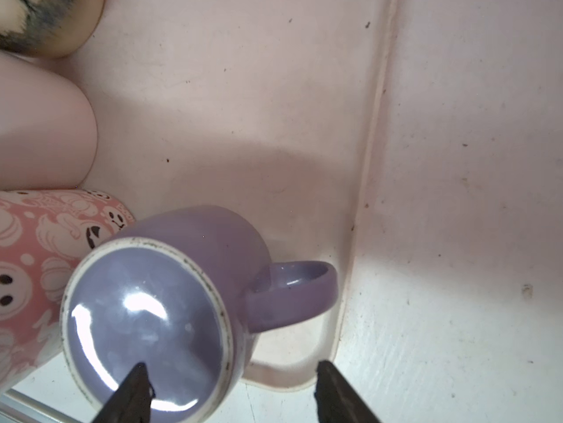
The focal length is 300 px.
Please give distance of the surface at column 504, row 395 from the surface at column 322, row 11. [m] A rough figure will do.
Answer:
0.23
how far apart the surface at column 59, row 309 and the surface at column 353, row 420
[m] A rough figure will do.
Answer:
0.12
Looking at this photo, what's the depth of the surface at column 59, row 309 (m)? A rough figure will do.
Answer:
0.12
